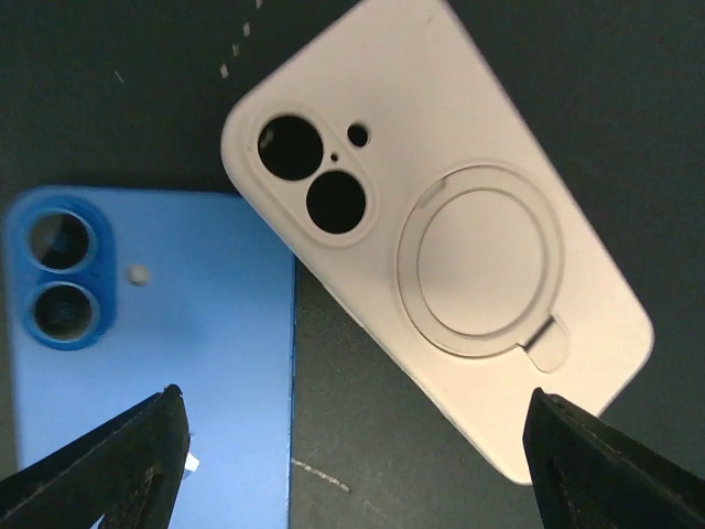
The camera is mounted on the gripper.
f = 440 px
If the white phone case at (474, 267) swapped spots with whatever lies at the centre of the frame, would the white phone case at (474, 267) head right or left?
left

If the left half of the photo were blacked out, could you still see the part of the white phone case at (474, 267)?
yes

